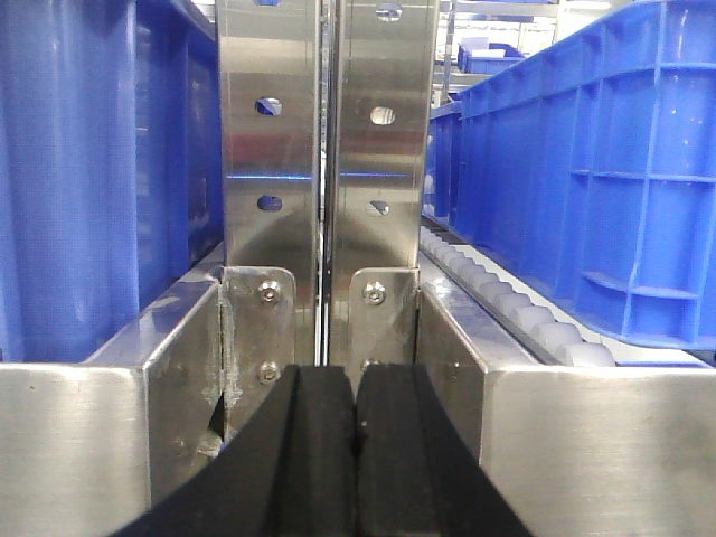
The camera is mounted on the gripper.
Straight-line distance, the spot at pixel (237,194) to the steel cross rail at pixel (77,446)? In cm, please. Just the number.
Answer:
14.3
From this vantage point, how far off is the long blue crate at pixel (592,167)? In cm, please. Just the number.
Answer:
30.3
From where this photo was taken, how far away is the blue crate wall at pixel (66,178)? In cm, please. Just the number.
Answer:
20.5
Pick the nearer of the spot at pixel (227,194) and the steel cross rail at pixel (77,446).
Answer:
steel cross rail at pixel (77,446)
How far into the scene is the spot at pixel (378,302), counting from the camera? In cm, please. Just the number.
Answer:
30.8
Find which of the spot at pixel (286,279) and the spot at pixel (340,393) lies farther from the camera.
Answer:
spot at pixel (286,279)
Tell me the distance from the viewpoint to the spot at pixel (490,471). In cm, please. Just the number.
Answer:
22.5
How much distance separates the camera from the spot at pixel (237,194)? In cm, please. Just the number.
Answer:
28.5
